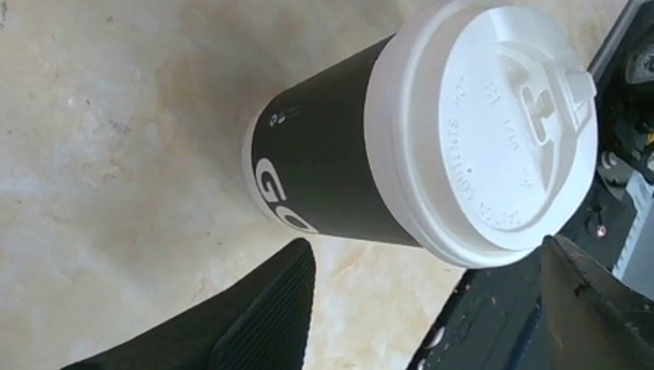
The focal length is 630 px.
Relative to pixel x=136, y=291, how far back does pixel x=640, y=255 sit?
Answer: approx. 232mm
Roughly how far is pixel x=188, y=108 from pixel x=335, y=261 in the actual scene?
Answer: approx. 97mm
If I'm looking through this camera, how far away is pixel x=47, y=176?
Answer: approx. 231mm
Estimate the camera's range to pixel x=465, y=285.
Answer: approx. 355mm
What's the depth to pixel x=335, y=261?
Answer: approx. 301mm
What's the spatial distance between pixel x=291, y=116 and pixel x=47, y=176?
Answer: approx. 84mm
